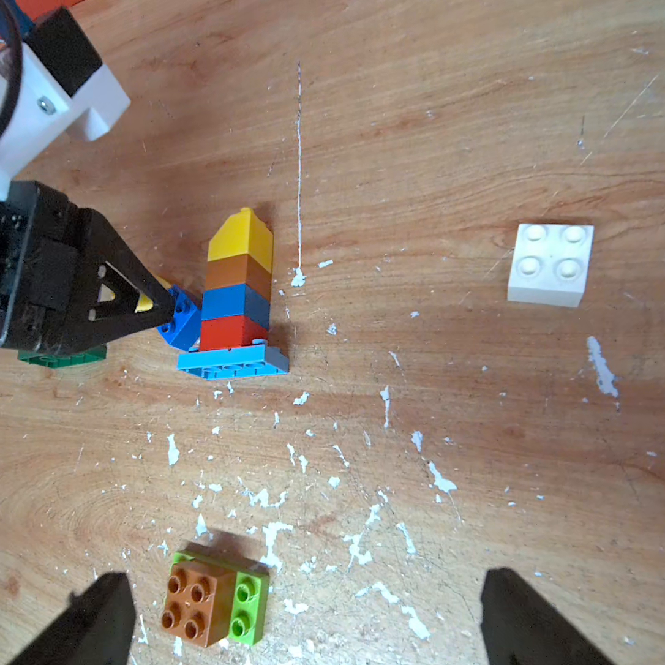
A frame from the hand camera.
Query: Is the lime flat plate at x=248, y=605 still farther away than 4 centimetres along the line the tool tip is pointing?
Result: yes
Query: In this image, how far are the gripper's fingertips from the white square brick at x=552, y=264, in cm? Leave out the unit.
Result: 18.1
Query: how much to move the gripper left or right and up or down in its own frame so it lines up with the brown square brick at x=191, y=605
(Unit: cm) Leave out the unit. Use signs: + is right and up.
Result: [-6.2, -12.2]
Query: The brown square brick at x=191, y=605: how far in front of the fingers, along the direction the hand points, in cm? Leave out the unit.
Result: 8.0
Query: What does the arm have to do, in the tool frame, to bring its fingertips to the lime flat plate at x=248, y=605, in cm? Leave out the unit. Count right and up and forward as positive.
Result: [-3.3, -12.8, 8.4]
